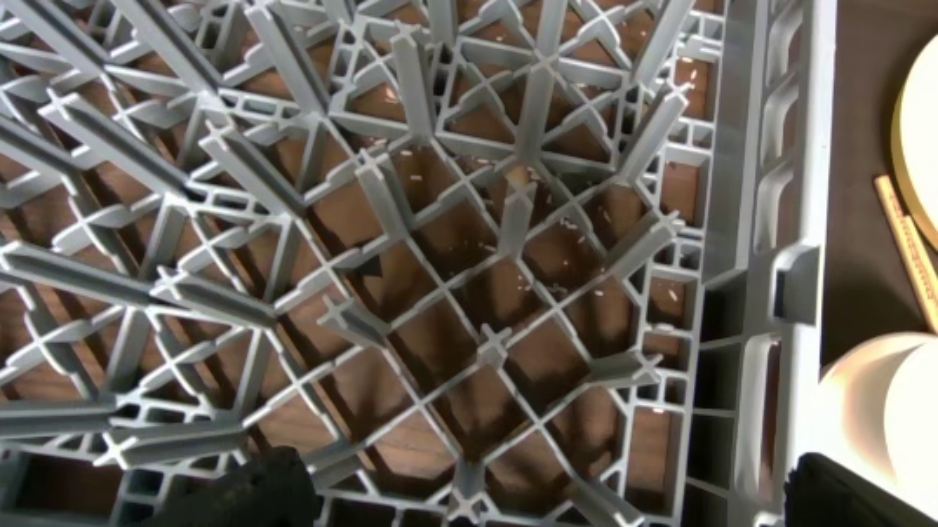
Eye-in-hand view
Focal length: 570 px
Query: From the wrist camera's view, if the gripper slides left, is it moving away from or toward the chopstick at pixel (933, 301)?
Result: away from
Query: Does dragging the grey dish rack at pixel (82, 105) rightward take it away from the middle of the image?
Result: no
